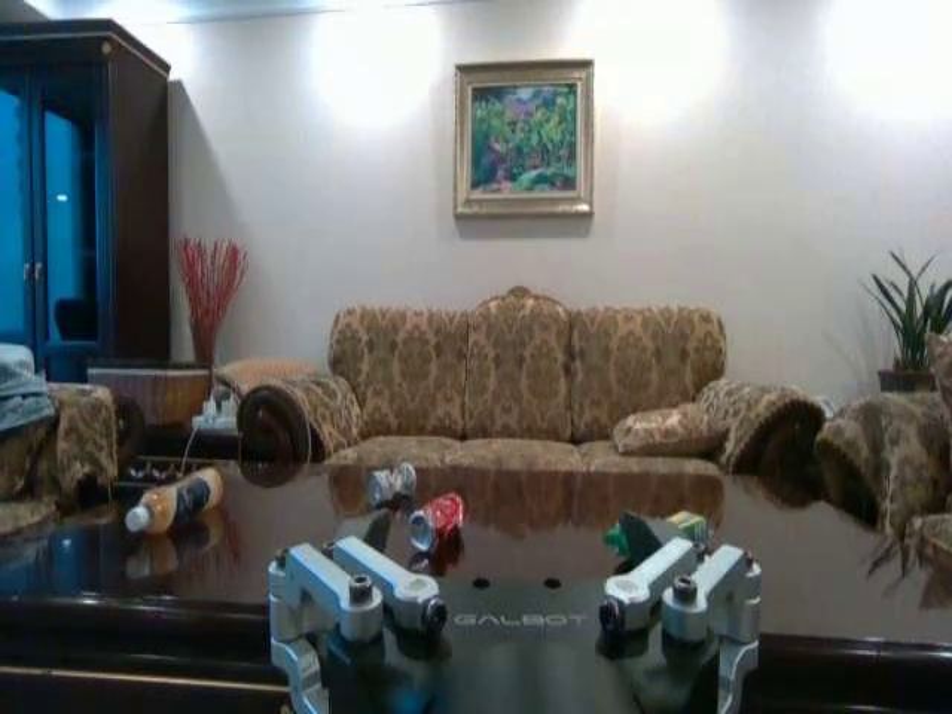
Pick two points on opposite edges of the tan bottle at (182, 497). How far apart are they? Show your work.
Actual size ≈ 20.6 cm
Edge pixels: (126, 526), (221, 479)
Size in the image = sqrt((221 - 126)^2 + (526 - 479)^2) = 106 px
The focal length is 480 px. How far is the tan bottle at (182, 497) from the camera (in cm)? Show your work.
Distance from the camera = focal length * actual size / size in the image = 480 * 20.6 / 106 = 93.3 cm
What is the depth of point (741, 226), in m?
2.65
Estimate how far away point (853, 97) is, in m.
2.58
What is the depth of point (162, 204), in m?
2.91
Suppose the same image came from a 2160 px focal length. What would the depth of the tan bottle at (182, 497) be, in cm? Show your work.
Distance from the camera = focal length * actual size / size in the image = 2160 * 20.6 / 106 = 419.8 cm
